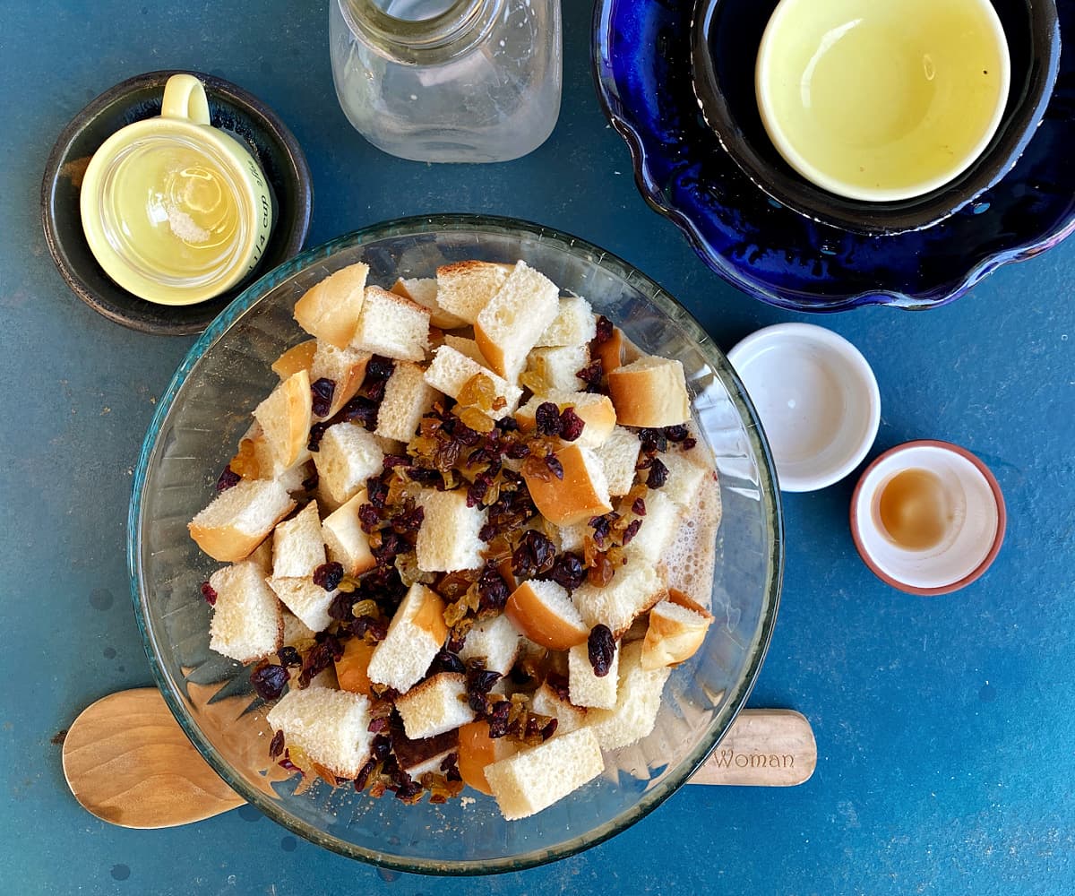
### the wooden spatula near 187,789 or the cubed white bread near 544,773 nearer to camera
the cubed white bread

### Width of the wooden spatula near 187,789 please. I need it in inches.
around 2.4 in

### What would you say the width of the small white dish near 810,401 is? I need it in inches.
around 2.7 in

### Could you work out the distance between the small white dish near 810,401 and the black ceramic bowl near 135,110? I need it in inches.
around 11.6 in

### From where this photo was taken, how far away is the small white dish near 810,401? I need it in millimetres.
around 528 mm

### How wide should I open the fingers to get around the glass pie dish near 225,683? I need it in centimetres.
around 24.4 cm

